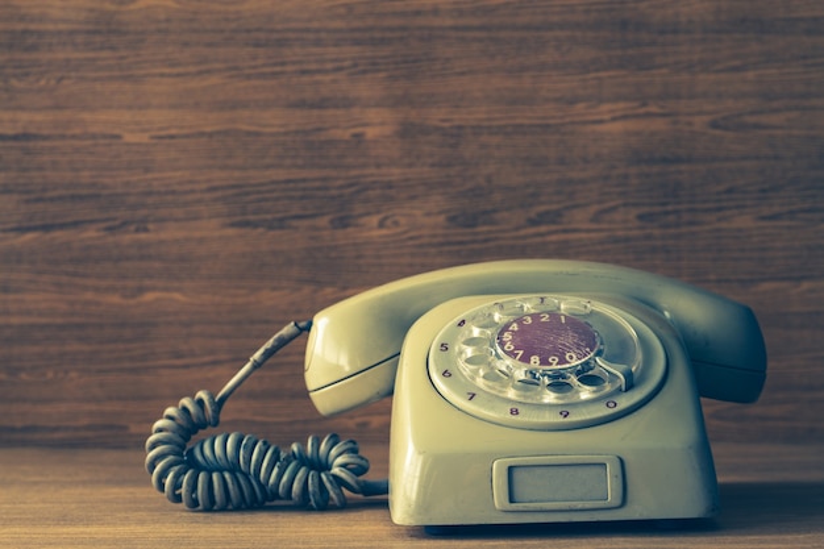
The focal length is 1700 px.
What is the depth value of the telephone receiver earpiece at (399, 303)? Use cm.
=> 92.8 cm
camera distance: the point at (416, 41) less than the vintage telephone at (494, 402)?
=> no
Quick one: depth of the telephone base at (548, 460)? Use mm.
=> 787 mm
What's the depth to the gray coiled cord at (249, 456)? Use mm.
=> 889 mm
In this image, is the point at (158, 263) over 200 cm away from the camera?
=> no
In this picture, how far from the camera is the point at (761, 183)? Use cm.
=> 111.2 cm
